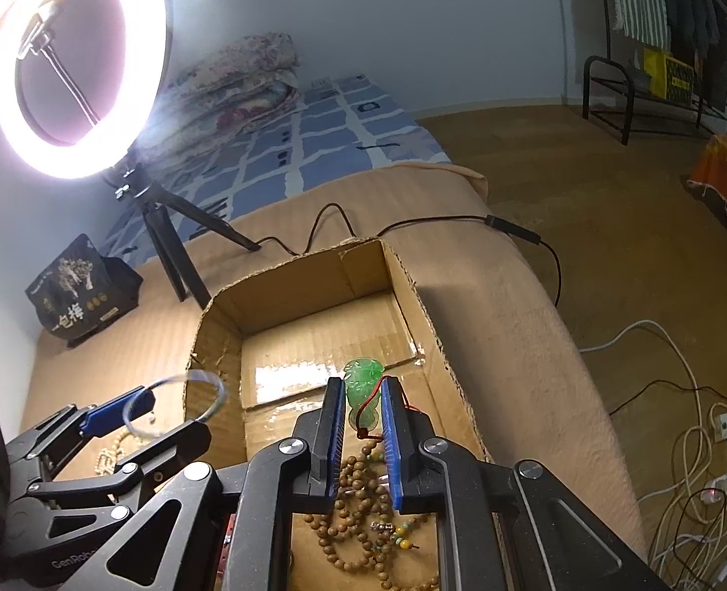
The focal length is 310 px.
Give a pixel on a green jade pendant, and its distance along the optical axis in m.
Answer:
(363, 382), 0.120 m

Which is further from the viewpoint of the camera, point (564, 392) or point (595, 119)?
point (595, 119)

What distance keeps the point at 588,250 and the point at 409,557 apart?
79.6cm

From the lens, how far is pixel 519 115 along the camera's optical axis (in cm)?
121.9

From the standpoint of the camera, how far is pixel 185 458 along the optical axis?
0.111 metres

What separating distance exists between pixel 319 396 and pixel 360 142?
0.503 metres

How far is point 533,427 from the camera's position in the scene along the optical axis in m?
0.180

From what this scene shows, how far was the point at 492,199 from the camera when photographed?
843 mm

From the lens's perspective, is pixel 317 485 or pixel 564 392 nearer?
pixel 317 485

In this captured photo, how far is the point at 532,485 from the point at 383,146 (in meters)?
0.558

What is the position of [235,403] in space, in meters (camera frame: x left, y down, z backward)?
(0.107, 0.090, -0.233)

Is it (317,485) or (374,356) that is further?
(374,356)

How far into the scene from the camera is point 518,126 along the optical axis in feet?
3.731

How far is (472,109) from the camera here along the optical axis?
1.328 metres

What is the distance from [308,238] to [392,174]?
159 millimetres

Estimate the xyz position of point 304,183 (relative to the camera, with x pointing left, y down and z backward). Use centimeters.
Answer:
(9.9, -18.8, -49.3)

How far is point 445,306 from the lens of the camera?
0.263 meters

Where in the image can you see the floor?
(671, 421)

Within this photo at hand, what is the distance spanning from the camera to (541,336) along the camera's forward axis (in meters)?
0.223
